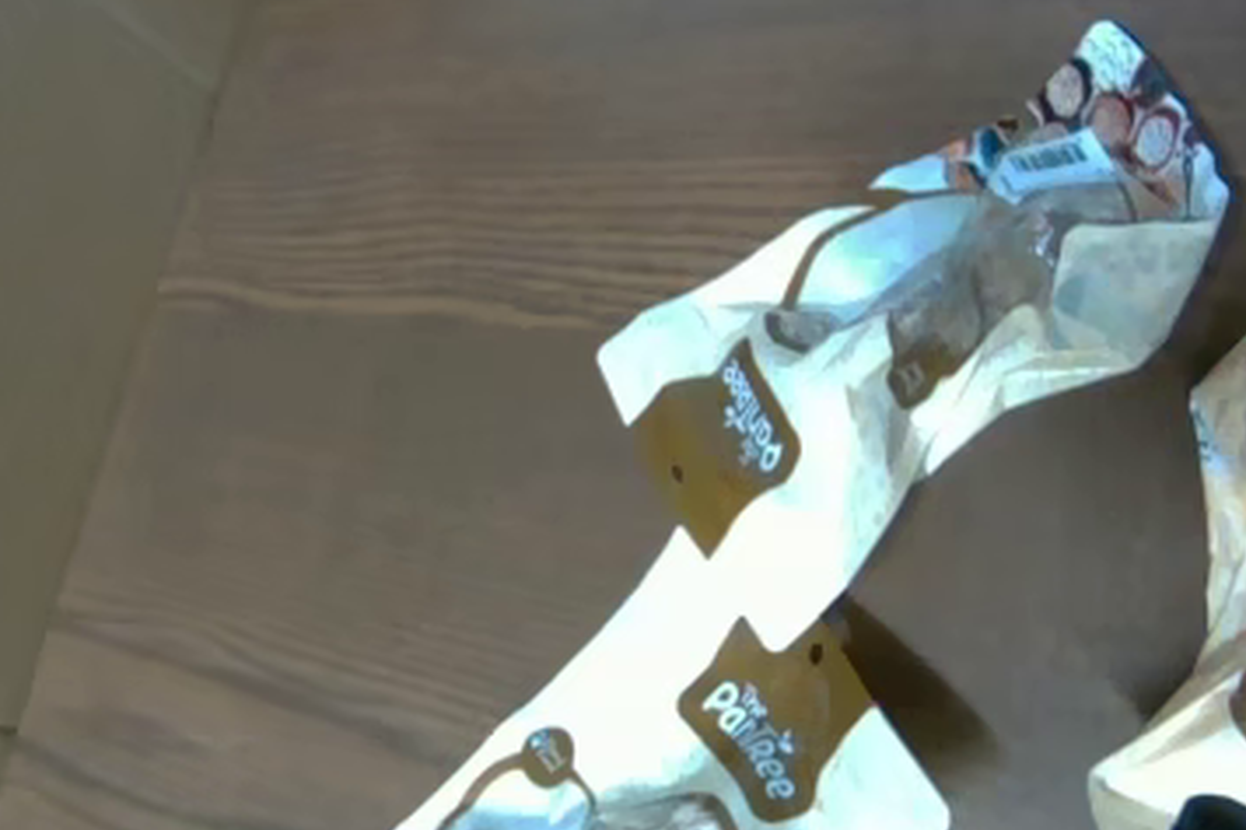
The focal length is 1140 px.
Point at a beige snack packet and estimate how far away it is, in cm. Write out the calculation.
Position in the image: (957, 295)
Endpoints: (672, 505), (1211, 159)
Size in the image = sqrt((1211 - 672)^2 + (505 - 159)^2) = 640 px
Physical size ≈ 21.0 cm
Depth = focal length * physical size / size in the image = 1140 * 21.0 / 640 = 37.4 cm
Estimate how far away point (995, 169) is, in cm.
41.4
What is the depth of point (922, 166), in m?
0.435
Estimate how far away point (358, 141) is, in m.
0.607
